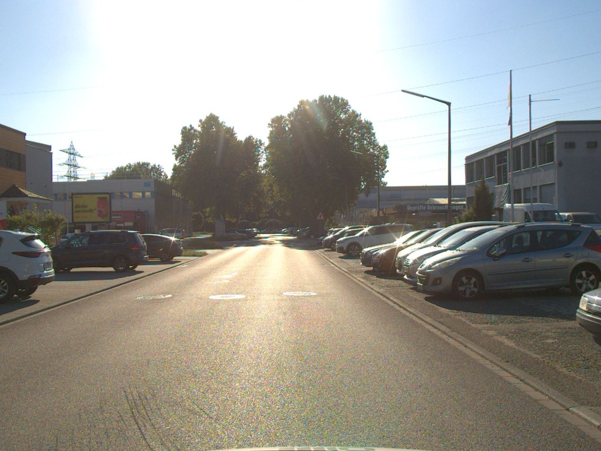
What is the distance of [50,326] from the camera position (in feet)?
36.1

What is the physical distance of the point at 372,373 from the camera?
6.52 meters

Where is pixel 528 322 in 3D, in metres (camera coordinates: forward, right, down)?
(9.84, 3.68, 1.49)

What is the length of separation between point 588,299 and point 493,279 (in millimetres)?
5728

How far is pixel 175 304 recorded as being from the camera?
43.3 ft

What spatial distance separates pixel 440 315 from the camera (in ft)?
36.0

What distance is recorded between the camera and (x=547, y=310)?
1122cm

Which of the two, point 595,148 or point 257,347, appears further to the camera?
point 595,148

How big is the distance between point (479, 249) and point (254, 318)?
525cm

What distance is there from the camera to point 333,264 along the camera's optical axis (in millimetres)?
29730

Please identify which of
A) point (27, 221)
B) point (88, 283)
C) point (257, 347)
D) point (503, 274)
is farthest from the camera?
point (27, 221)

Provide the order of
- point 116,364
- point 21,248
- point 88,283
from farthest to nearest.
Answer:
point 88,283
point 21,248
point 116,364

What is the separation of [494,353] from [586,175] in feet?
121

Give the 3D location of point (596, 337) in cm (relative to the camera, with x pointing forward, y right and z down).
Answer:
(694, 336, 121)

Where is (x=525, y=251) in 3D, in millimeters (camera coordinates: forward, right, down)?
(12908, 4770, 536)

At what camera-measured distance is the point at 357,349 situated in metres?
7.82

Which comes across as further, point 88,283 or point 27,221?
point 27,221

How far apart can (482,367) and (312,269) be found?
61.2 feet

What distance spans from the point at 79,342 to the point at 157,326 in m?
1.47

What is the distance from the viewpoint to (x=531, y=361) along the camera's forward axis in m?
6.99

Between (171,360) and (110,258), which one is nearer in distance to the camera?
(171,360)

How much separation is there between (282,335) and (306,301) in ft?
14.0

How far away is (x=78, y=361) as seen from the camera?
7295 mm
